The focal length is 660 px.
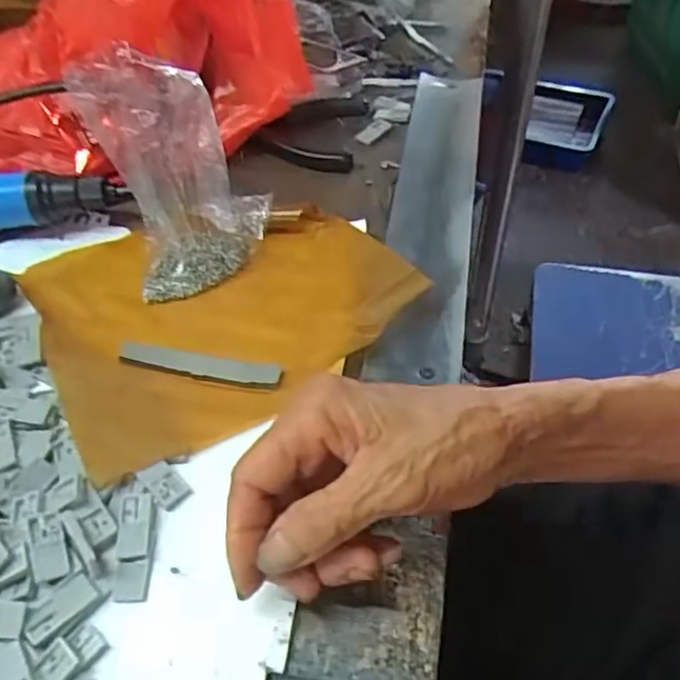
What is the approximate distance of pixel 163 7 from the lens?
0.51 m

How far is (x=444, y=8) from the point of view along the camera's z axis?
70.7 centimetres

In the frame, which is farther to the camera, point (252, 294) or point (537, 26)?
point (537, 26)

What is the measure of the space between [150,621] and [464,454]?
142mm

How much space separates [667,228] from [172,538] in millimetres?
1506

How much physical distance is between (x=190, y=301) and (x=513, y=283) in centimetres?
134.3

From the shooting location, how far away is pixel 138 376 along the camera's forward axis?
344 millimetres

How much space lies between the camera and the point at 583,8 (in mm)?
2203

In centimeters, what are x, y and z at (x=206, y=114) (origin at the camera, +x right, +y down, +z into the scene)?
(-7.9, -13.4, 39.1)

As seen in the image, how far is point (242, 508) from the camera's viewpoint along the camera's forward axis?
23.9cm

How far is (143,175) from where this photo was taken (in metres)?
0.39

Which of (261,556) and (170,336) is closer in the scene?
(261,556)

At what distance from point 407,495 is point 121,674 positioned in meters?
0.13

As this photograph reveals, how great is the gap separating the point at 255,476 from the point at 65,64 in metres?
0.47

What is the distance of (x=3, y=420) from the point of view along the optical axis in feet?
1.05

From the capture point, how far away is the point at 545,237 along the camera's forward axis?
1585mm

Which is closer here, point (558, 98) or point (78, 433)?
point (78, 433)

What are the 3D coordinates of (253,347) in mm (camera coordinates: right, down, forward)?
(-48, 4, 363)

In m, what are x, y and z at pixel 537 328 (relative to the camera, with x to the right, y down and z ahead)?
(0.355, -0.020, 1.182)

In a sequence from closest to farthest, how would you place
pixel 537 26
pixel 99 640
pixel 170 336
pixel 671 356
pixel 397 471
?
pixel 397 471
pixel 99 640
pixel 170 336
pixel 537 26
pixel 671 356

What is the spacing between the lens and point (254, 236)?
0.42 meters

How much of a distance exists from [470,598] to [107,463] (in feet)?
0.65

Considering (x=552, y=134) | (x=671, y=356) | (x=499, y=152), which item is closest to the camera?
(x=499, y=152)
